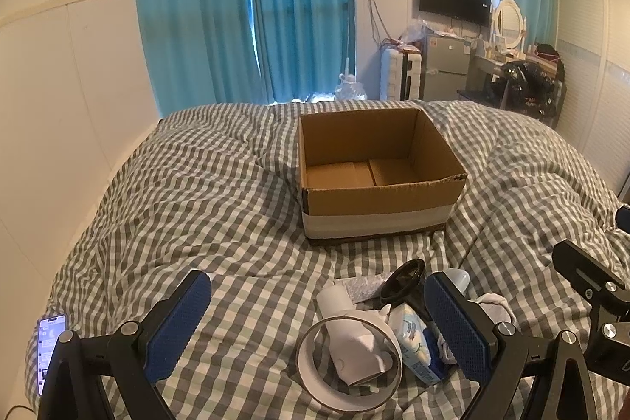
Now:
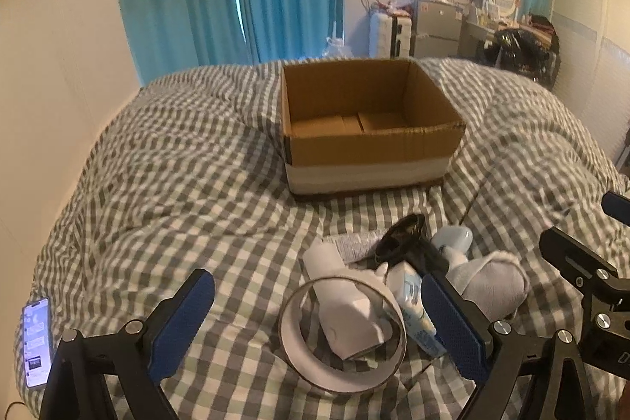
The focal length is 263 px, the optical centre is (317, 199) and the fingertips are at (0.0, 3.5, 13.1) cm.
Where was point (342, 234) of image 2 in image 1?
[351, 277]
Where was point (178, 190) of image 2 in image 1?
[204, 232]
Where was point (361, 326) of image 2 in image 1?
[365, 357]
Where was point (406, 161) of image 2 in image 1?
[412, 210]
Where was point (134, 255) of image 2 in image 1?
[166, 289]
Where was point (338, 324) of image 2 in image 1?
[346, 356]
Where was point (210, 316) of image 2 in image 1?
[237, 346]
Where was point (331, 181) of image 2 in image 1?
[343, 228]
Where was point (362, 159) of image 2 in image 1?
[372, 210]
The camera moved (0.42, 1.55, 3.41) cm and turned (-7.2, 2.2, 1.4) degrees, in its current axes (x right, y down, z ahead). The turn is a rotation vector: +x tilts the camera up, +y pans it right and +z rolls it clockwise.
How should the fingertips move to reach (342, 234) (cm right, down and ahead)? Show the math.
Same point in image 1: (351, 277)
Lens distortion: small
With the camera's turn undone = (351, 277) rotated by (7.2, -2.2, -1.4) degrees = (341, 241)
Shift in y = 241 − 234 = 7 px, too small to triangulate
Depth ≈ 28.9 cm
Right of the camera = (x − centre x) × depth / focal length = (342 − 317) × 28.9 / 263 = 2.7 cm
Down from the camera = (y − centre y) × depth / focal length = (234 − 199) × 28.9 / 263 = 3.8 cm
Offset = (right, down, depth) − fingertips = (2.7, 3.8, 28.9) − (0.0, 3.5, 13.1) = (2.7, 0.3, 15.8) cm
Would the fingertips close on that exact spot? no
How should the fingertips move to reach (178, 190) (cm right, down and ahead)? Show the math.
Same point in image 1: (204, 232)
Lens distortion: too large to triangulate
Depth ≈ 25.2 cm
Right of the camera ≈ -14.8 cm
Down from the camera ≈ -0.9 cm
Offset = (right, down, depth) − fingertips = (-14.8, -0.9, 25.2) − (0.0, 3.5, 13.1) = (-14.8, -4.4, 12.1) cm
Would the fingertips close on that exact spot? no
